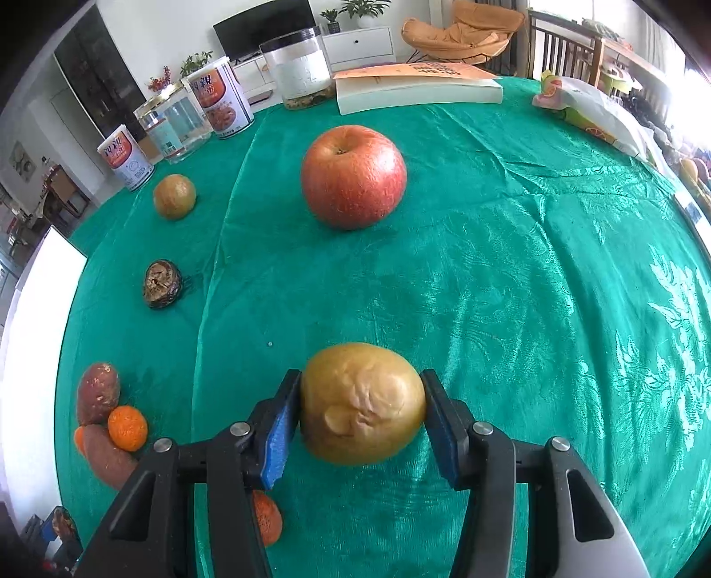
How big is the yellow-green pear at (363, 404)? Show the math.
Physical span ≈ 4.5 cm
Endpoints: (301, 404), (425, 404)
Span in the image = 425 − 301 = 124 px
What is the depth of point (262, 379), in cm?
14.0
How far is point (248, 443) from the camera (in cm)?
6.9
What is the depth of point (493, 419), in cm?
11.0
